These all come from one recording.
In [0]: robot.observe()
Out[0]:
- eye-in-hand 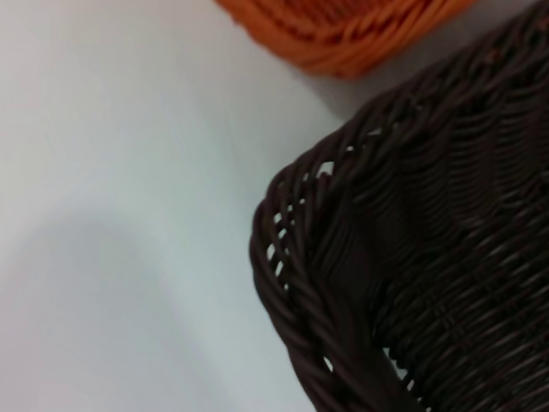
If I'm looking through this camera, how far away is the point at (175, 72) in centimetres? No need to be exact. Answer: 29
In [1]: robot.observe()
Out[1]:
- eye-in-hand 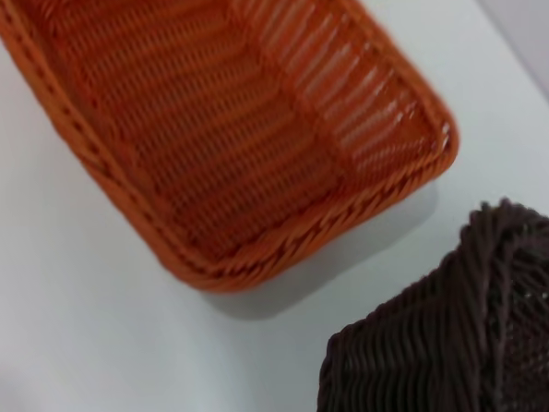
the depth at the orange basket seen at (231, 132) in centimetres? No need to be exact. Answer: 41
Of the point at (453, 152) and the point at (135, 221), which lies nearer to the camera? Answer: point at (135, 221)
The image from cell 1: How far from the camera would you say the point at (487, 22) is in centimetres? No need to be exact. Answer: 54
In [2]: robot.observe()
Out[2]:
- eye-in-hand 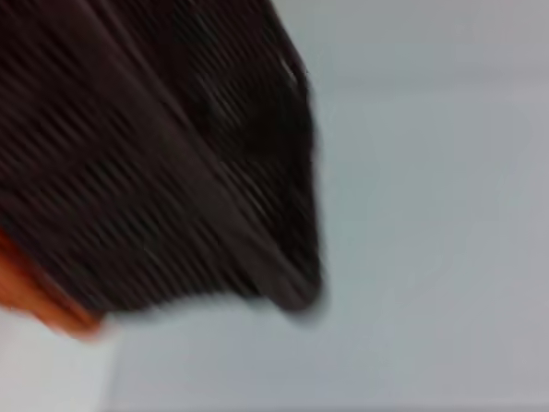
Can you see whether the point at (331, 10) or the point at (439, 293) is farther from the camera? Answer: point at (331, 10)
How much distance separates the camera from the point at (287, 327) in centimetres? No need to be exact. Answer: 59
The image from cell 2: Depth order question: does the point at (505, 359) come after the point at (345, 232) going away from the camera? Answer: No.
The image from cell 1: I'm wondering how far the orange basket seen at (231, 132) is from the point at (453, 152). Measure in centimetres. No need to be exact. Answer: 16
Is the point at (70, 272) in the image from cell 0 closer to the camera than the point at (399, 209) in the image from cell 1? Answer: Yes.
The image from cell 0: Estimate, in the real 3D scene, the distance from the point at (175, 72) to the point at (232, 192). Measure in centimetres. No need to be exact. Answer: 7
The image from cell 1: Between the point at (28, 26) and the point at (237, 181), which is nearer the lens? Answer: point at (28, 26)
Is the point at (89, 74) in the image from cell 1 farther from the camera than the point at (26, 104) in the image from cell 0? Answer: Yes.
